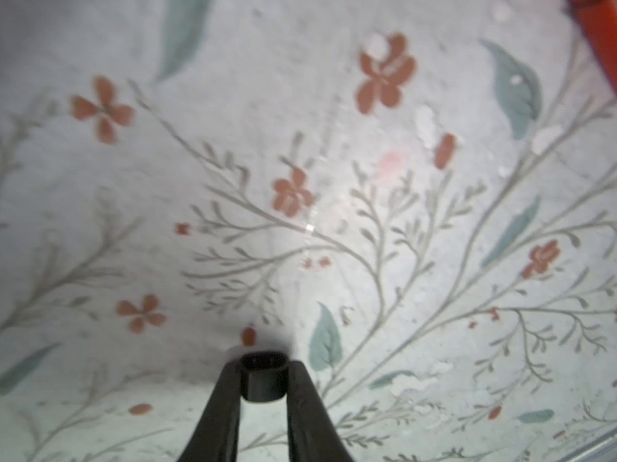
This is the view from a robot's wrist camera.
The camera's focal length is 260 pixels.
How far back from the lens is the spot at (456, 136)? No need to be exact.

About 9 centimeters.

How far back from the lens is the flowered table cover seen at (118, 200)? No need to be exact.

About 6 centimeters.

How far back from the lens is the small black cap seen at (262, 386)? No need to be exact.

About 9 centimeters.

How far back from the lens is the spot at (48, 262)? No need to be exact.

About 6 centimeters.

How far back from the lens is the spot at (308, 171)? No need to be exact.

About 8 centimeters.

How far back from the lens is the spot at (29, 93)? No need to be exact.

About 5 centimeters.

